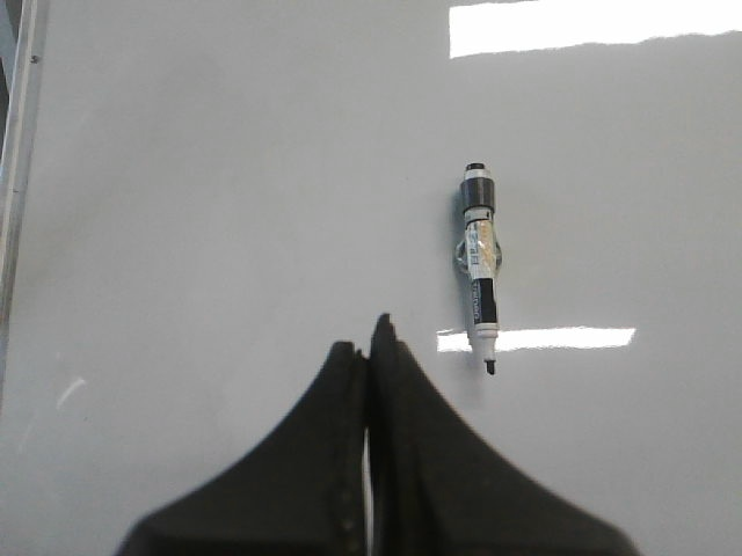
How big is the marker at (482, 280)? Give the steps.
True span ≈ 13.6 cm
Edge pixels: (476, 163), (488, 372)
Span in pixels = √((488 - 476)² + (372 - 163)²) = 209 px
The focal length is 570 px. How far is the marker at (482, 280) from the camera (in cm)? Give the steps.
Distance from the camera = focal length × true span / span in pixels = 570 × 13.6 / 209 = 37.1 cm
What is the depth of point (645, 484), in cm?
34.6
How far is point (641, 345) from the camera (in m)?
0.365
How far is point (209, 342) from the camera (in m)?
0.383
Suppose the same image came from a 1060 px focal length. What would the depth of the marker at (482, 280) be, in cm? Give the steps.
Distance from the camera = focal length × true span / span in pixels = 1060 × 13.6 / 209 = 69.0 cm
